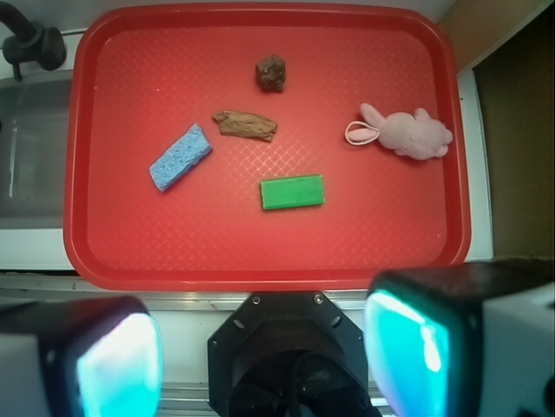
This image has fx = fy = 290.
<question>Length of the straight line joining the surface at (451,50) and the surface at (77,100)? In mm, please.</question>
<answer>408mm</answer>
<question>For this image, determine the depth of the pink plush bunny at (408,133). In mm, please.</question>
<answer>281mm</answer>
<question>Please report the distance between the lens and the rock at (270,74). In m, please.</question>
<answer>0.285m</answer>
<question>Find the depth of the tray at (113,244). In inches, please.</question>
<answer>11.4in</answer>
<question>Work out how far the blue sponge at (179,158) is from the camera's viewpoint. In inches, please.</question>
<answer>11.2in</answer>
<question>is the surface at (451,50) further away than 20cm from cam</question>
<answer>yes</answer>
